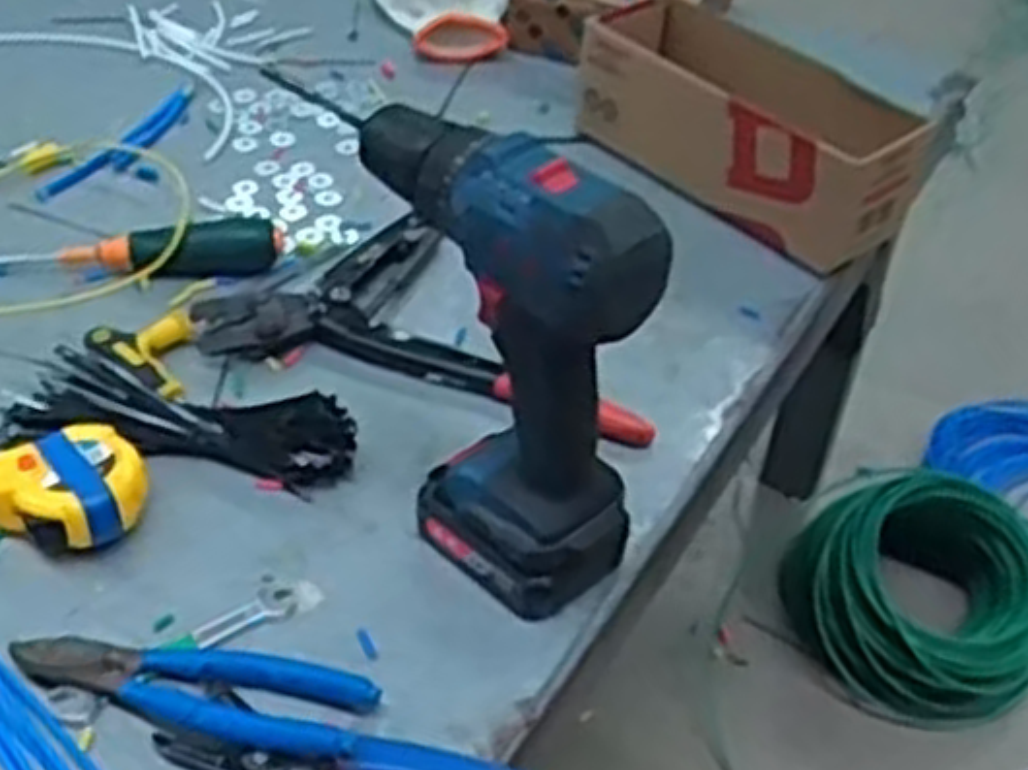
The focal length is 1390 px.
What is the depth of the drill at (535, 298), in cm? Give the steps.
Endpoints: (392, 102), (560, 609)
True size ≈ 24.6 cm
Apparent size = √((560 - 392)² + (609 - 102)²) = 534 px
Depth = focal length · true size / apparent size = 1390 · 24.6 / 534 = 64.0 cm
